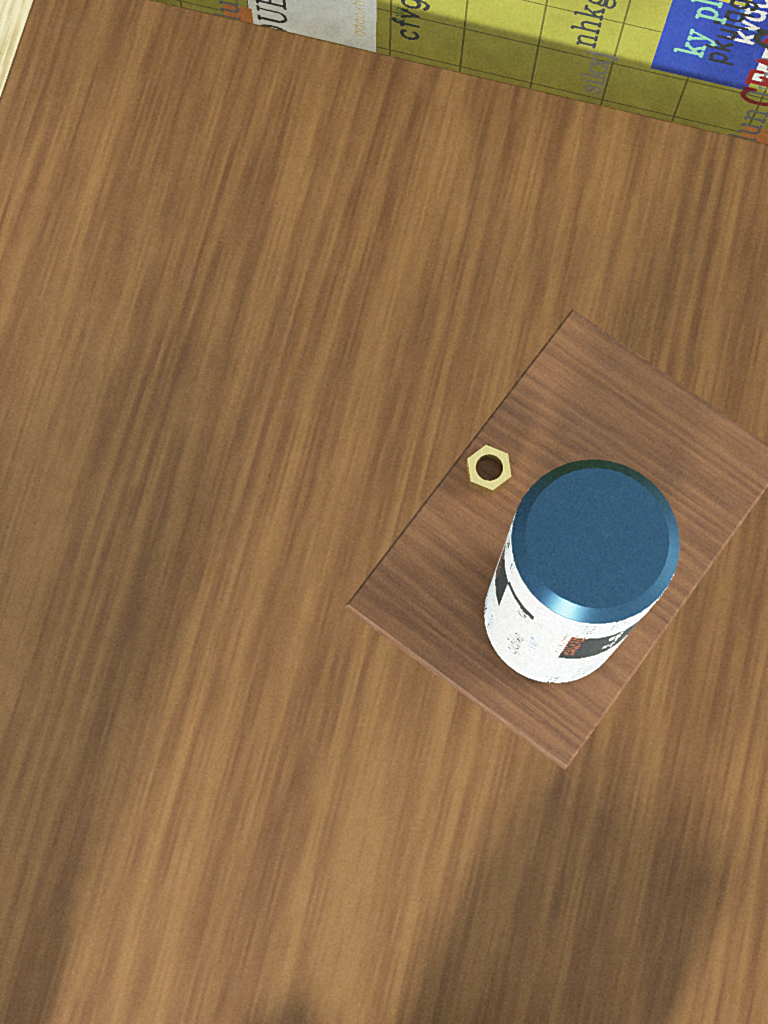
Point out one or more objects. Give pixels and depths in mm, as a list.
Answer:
- nut (494, 457): 668 mm

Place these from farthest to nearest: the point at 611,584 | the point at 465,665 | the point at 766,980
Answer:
the point at 766,980 > the point at 465,665 > the point at 611,584

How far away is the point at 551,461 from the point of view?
67.4 cm

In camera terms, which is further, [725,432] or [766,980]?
[766,980]

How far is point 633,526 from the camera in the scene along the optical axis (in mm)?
530

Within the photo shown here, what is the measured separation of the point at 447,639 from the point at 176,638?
0.292m

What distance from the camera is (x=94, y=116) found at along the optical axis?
3.240ft

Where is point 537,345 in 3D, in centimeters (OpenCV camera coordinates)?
(8.6, -9.4, 95.6)

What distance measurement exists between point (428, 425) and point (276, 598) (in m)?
0.129

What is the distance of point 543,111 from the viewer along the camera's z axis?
991 millimetres

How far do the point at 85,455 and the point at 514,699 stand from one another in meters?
0.373

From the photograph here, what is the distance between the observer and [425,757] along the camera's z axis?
0.899 meters

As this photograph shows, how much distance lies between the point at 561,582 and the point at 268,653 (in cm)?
40.8

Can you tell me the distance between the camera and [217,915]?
2.882ft

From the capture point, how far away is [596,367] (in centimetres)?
68.4

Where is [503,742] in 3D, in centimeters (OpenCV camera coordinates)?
(6.4, 12.3, 90.2)

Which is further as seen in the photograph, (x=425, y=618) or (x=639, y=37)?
(x=639, y=37)

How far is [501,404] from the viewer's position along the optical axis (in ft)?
2.229
